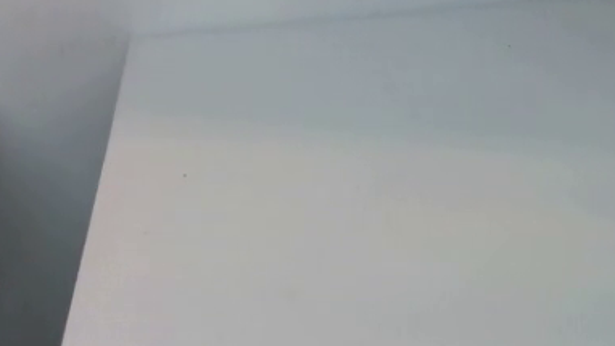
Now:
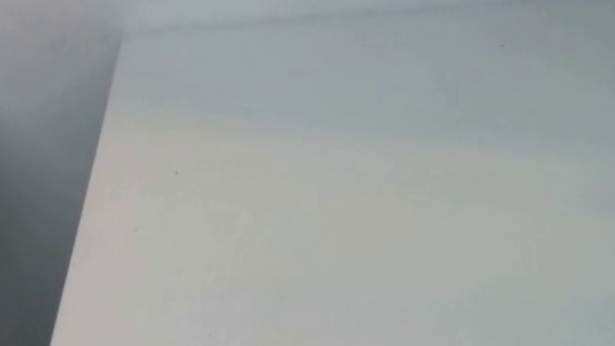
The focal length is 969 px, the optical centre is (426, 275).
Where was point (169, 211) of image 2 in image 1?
[177, 214]
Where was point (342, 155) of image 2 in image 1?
[348, 156]
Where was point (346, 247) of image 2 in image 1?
[353, 248]
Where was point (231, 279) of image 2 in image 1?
[238, 281]
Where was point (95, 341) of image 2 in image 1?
[105, 344]
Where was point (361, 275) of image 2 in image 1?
[368, 277]
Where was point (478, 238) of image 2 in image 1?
[485, 239]
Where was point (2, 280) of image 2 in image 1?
[13, 282]
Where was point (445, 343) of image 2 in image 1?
[451, 344]
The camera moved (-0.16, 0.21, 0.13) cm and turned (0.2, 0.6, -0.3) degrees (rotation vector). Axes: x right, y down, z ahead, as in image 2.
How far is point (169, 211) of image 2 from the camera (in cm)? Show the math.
Match in image 1: (177, 214)
Lens distortion: small
Without the rotation = (177, 214) rotated by (-0.2, -0.6, 0.3) degrees = (167, 216)
Disparity in y = 216 - 211 = 5 px, too small to triangulate
Depth by eye: about 43.2 cm
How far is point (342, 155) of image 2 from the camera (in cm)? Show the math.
Match in image 1: (348, 156)
Lens distortion: small
Without the rotation = (348, 156) rotated by (-0.2, -0.6, 0.3) degrees = (338, 159)
Disparity in x = 338 - 342 = -4 px, too small to triangulate
Depth by eye: about 46.6 cm
